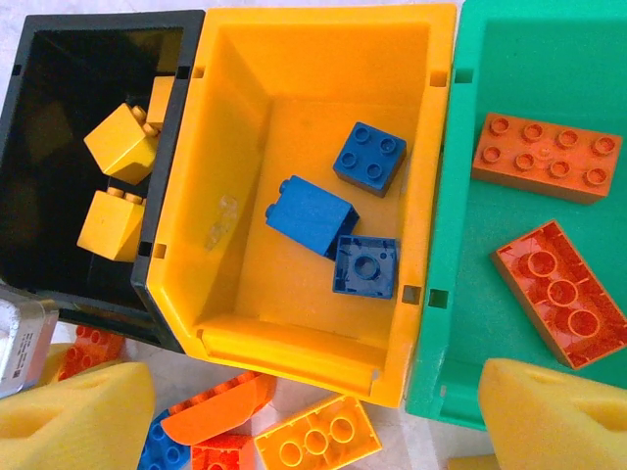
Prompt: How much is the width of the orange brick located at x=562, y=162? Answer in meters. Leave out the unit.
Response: 0.035

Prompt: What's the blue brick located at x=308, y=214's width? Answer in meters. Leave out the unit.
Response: 0.041

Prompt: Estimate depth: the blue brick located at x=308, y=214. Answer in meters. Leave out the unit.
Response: 0.208

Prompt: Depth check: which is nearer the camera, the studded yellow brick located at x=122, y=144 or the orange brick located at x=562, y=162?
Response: orange brick

